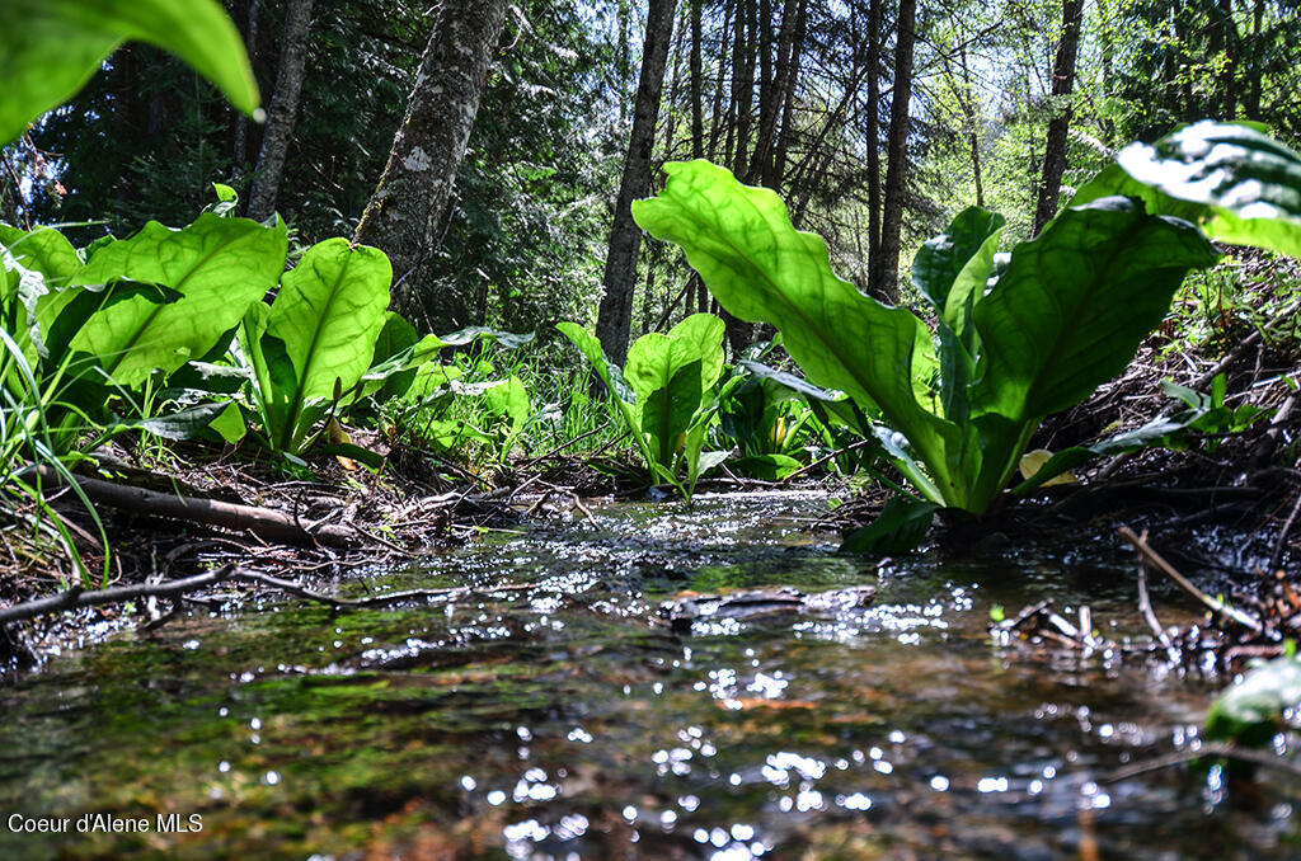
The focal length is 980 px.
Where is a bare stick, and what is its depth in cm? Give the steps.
Location: (206, 513)
Endpoints: (37, 474), (360, 541)
Apparent span = √((360 − 37)² + (541 − 474)²) = 330 px
Physical span ≈ 41.9 cm
Distance = focal length × physical span ÷ apparent span = 980 × 41.9 ÷ 330 = 124.4 cm
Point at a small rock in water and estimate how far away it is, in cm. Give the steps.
Location: (761, 603)
Endpoints: (660, 611), (876, 593)
Apparent span = √((876 − 660)² + (611 − 593)²) = 217 px
Physical span ≈ 21.2 cm
Distance = focal length × physical span ÷ apparent span = 980 × 21.2 ÷ 217 = 95.7 cm
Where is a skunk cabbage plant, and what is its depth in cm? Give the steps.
Location: (977, 313)
Endpoints: (638, 222), (1133, 347)
Apparent span = √((1133 − 638)² + (347 − 222)²) = 511 px
Physical span ≈ 62.4 cm
Distance = focal length × physical span ÷ apparent span = 980 × 62.4 ÷ 511 = 119.7 cm
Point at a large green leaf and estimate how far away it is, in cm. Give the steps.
Location: (799, 299)
Endpoints: (666, 170), (956, 438)
Apparent span = √((956 − 666)² + (438 − 170)²) = 395 px
Physical span ≈ 49.1 cm
Distance = focal length × physical span ÷ apparent span = 980 × 49.1 ÷ 395 = 121.8 cm
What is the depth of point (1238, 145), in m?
0.81
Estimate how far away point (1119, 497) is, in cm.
117.1
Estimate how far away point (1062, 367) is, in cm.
114.6
